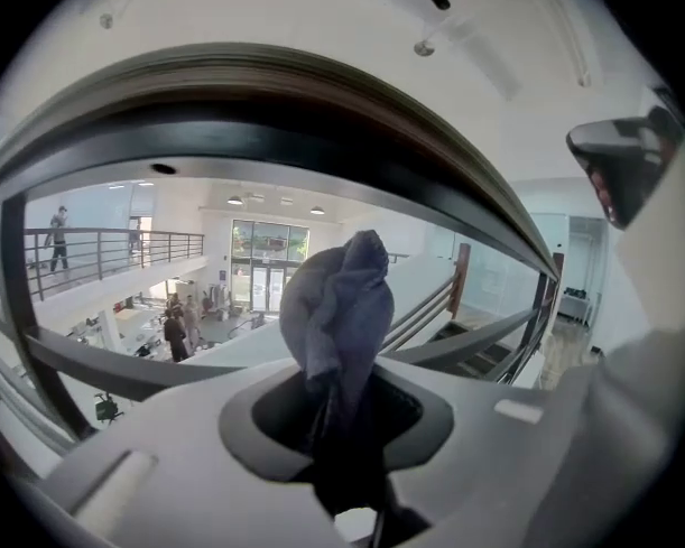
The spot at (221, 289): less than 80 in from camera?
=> no
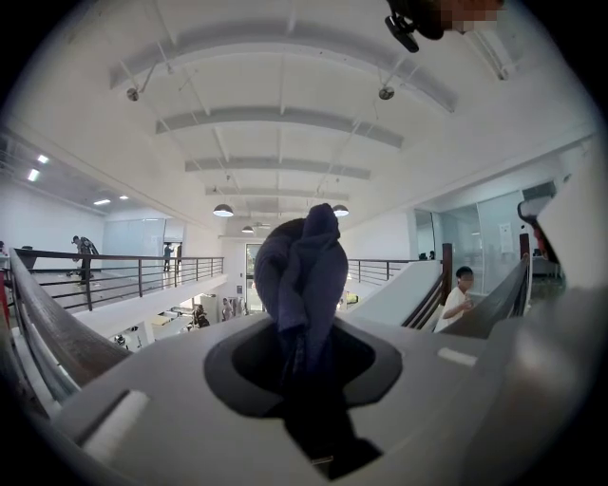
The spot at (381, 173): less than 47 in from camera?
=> no
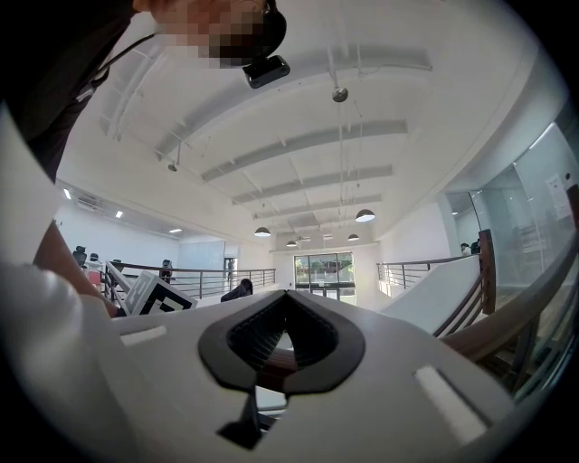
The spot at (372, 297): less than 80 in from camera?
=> no
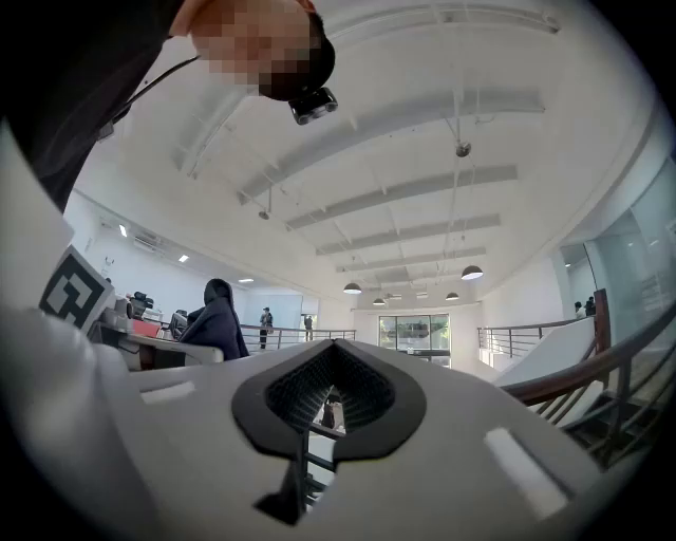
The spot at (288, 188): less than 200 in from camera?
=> yes
